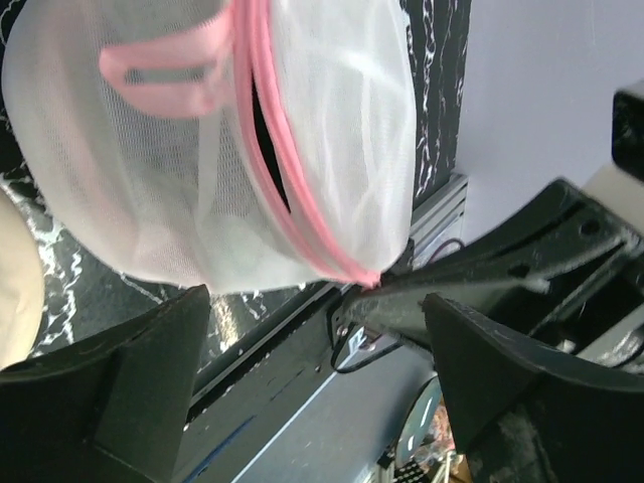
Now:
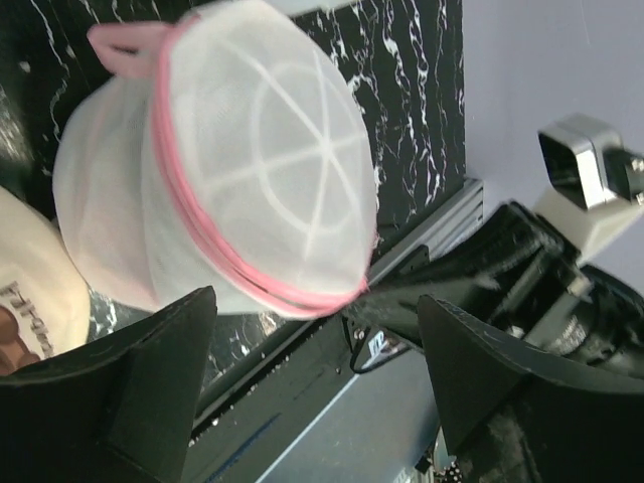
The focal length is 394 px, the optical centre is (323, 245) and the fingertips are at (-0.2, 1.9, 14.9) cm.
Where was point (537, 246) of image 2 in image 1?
[616, 243]
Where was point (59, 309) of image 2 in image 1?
[3, 299]
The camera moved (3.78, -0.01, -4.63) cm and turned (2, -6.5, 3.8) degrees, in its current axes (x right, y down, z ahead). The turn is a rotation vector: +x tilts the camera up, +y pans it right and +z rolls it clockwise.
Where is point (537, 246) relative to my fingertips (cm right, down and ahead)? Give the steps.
In image 1: (616, 243)
Lens distortion: small
Without the rotation = (616, 243) rotated by (-2, 6.5, -3.8) degrees = (692, 234)
Parallax in x = 692 - 537 = 155 px
Pixels from centre = 692 - 323 = 369 px
Depth = (focal length × move right - pixels from centre × move ahead) / parallax = (394 × 3.78 - 369 × (-4.63)) / 155 = (1489.32 - (-1708.47)) / 155 = 3197.79 / 155 = 20.6 cm
Right of the camera = (x - centre x) × depth / focal length = (537 - 323) × 20.6 / 394 = 11.2 cm
Down from the camera = (y - centre y) × depth / focal length = (246 - 245) × 20.6 / 394 = 0.1 cm
Offset = (right, down, depth) - fingertips = (11.2, 0.1, 20.6) - (-0.2, 1.9, 14.9) = (11.4, -1.8, 5.7) cm
Would the fingertips close on that exact spot? no
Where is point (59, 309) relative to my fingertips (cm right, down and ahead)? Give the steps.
In image 1: (3, 299)
Lens distortion: small
Without the rotation = (3, 299) rotated by (-2, 6.5, -3.8) degrees = (74, 326)
Parallax in y = 326 - 309 = 17 px
Pixels from centre = 326 - 245 = 81 px
Depth = (focal length × move down - pixels from centre × move ahead) / parallax = (394 × (-0.01) - 81 × (-4.63)) / 17 = (-3.94 - (-375.03)) / 17 = 371.09 / 17 = 21.8 cm
Right of the camera ≈ -14.8 cm
Down from the camera ≈ 3.6 cm
Offset = (right, down, depth) - fingertips = (-14.8, 3.6, 21.8) - (-0.2, 1.9, 14.9) = (-14.6, 1.7, 6.9) cm
Would the fingertips close on that exact spot? no
